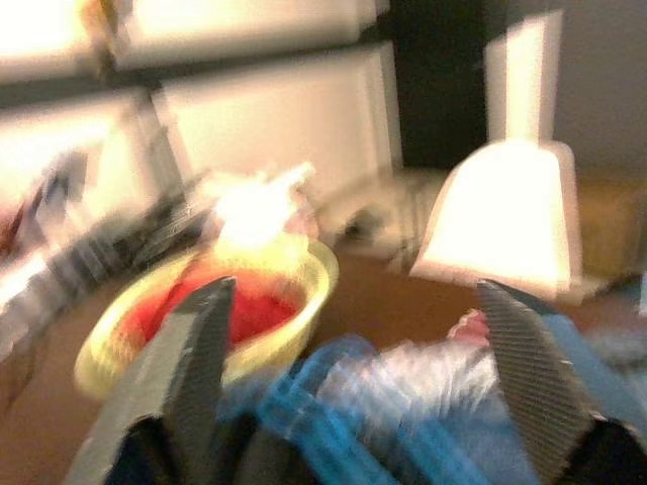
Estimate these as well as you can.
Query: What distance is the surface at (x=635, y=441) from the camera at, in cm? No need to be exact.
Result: 6 cm
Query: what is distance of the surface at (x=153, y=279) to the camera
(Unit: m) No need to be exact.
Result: 0.50 m
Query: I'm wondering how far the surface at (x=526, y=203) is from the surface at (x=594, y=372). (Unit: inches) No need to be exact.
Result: 41 in
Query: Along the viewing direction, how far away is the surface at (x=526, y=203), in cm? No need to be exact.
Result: 99 cm
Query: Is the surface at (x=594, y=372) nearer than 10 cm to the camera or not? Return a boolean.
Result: true
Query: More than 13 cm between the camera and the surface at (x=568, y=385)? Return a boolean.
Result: false
